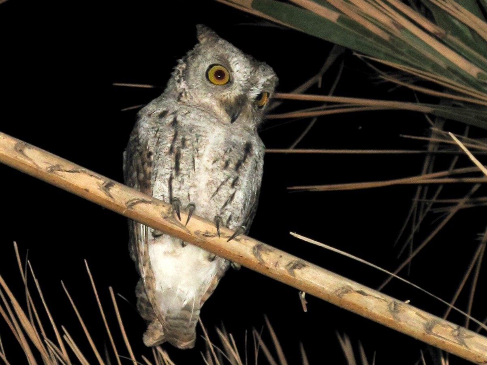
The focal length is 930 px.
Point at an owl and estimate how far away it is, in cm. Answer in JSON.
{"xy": [197, 176], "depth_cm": 55.3}
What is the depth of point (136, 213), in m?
0.410
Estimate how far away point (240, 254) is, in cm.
40.6
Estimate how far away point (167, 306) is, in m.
0.564
